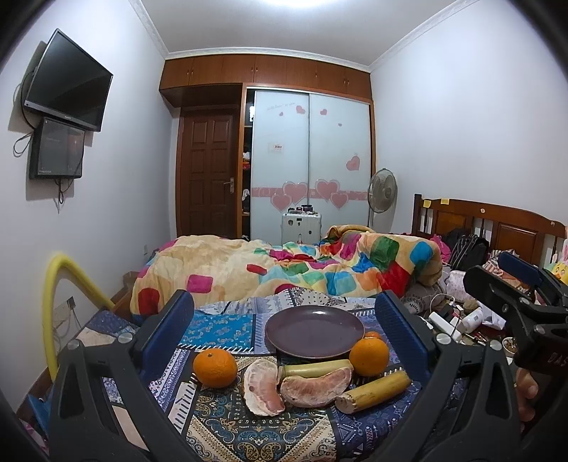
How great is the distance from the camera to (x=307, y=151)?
2.235 meters

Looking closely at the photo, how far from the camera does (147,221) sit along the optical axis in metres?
1.990

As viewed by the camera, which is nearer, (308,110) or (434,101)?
(434,101)

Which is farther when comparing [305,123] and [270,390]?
[305,123]

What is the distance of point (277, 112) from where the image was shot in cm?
212.7

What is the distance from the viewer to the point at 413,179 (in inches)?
66.86

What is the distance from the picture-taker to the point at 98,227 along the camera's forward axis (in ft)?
3.657

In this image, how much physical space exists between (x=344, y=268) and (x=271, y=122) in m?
1.858

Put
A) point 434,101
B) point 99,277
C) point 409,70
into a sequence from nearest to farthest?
point 99,277 → point 434,101 → point 409,70

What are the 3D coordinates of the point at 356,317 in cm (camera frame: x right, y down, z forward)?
(15.4, 18.7, 42.1)

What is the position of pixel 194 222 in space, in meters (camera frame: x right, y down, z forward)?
(-1.196, -0.087, 2.727)

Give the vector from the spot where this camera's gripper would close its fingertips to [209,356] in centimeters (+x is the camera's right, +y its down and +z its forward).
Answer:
(-10.8, 14.7, 13.0)

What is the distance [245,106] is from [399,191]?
1818 mm

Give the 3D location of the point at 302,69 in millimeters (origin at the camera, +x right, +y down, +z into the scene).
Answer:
(209, -1848, 2025)

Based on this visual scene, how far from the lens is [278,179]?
224.3 cm

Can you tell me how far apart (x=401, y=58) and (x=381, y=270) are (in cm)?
217.6

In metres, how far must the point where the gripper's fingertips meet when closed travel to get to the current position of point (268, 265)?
0.821

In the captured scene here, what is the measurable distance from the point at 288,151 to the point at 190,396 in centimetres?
226.1

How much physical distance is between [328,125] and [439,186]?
137.6cm

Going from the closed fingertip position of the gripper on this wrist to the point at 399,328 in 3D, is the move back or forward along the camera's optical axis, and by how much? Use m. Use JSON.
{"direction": "back", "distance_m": 0.046}

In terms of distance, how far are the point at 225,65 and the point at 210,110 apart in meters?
0.767

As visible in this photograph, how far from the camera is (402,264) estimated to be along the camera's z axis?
74.5 centimetres

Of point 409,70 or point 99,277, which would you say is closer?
point 99,277

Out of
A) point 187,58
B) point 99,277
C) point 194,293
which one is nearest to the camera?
point 194,293

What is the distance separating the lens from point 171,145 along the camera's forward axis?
98.98 inches

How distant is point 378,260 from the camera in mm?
883

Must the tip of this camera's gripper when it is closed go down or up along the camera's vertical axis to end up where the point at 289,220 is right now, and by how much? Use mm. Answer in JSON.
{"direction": "up", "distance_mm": 110}
